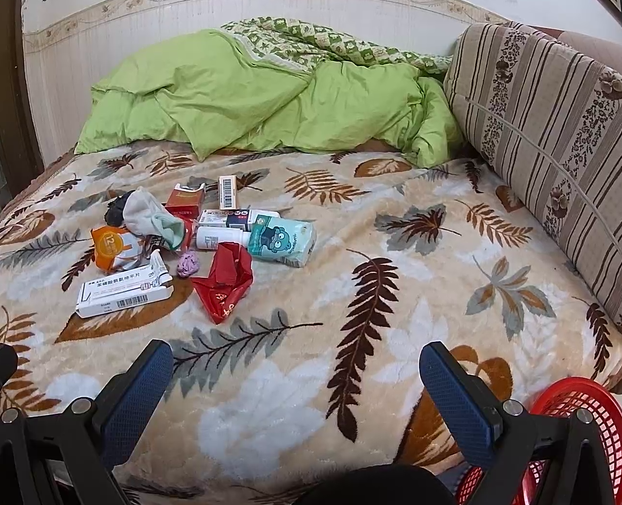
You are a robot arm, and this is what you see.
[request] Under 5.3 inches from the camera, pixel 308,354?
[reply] Nope
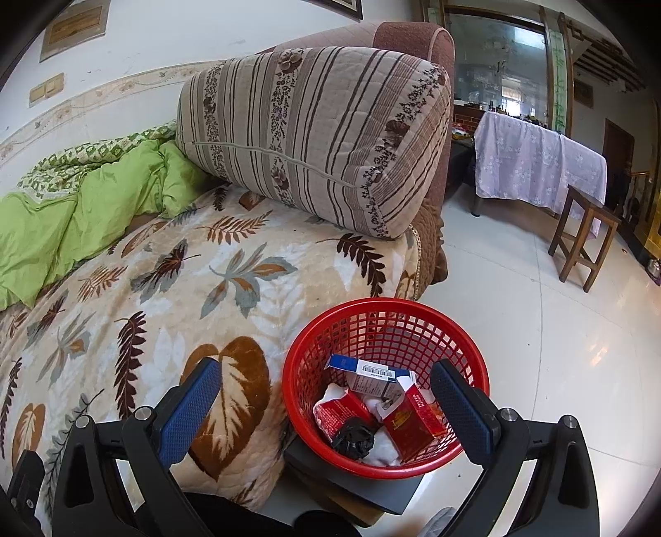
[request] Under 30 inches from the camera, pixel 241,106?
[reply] Yep
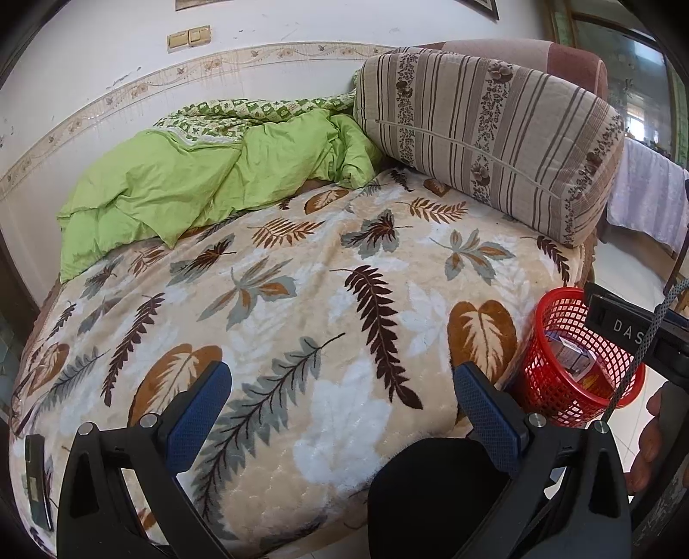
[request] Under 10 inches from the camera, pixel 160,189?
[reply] Nope
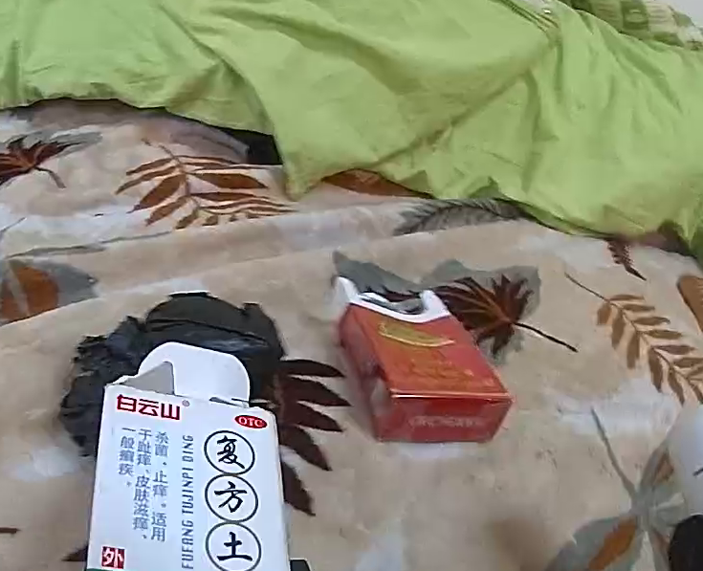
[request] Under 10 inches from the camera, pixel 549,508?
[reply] Yep
